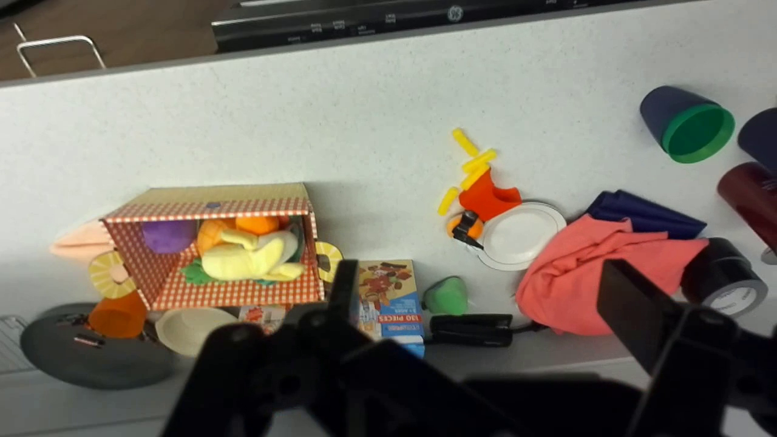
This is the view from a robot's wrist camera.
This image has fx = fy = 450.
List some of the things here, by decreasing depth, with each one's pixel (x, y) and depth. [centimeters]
1. white plate: [184, 331], 83.9 cm
2. black frying pan: [61, 343], 83.3 cm
3. white plate: [512, 240], 76.0 cm
4. coral pink cloth: [559, 290], 75.8 cm
5. black tape roll: [720, 278], 73.9 cm
6. yellow toy french fry: [452, 192], 69.3 cm
7. red checkered box: [159, 282], 67.5 cm
8. yellow toy french fry: [475, 164], 65.9 cm
9. yellow toy french fry: [459, 135], 62.9 cm
10. purple toy fruit: [164, 237], 60.5 cm
11. dark blue cup: [691, 127], 57.2 cm

